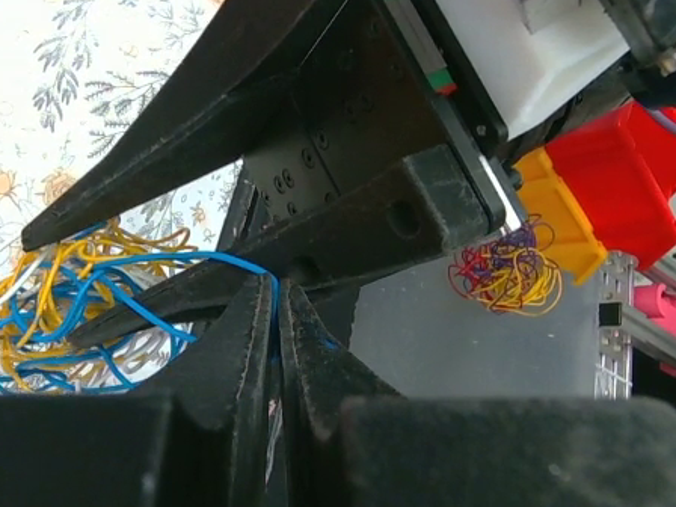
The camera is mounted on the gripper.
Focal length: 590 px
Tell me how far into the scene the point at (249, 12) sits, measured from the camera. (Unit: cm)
13.4 cm.

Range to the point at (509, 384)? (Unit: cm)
63.6 cm.

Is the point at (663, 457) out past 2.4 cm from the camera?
Yes.

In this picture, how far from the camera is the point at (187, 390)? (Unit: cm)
7.8 cm.

